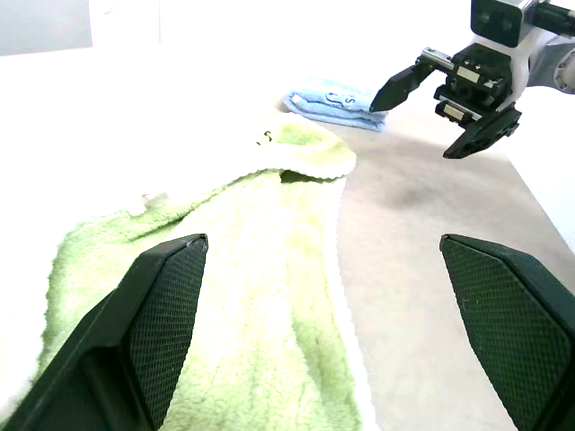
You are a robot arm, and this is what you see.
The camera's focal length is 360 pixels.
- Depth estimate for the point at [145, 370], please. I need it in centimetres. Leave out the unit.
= 6.4
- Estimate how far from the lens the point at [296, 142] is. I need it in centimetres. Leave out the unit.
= 32.9
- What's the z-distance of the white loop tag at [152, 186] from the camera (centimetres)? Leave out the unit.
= 18.8
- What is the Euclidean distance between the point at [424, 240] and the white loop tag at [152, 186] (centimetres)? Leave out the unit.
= 20.1
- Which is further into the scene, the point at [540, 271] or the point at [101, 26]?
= point at [101, 26]
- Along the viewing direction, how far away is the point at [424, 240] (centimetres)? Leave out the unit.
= 27.6
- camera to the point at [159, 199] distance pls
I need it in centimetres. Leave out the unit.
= 20.6
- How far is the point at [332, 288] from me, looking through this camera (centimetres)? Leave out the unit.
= 20.7
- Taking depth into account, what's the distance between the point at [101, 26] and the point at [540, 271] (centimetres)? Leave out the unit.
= 104.3
